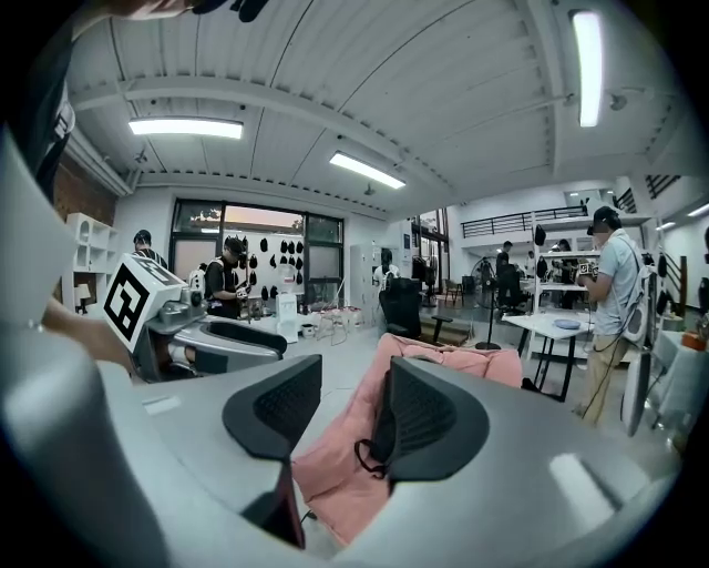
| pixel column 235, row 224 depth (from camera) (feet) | 9.1 |
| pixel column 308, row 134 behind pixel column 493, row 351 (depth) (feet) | 3.6 |
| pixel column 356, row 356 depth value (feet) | 7.8 |
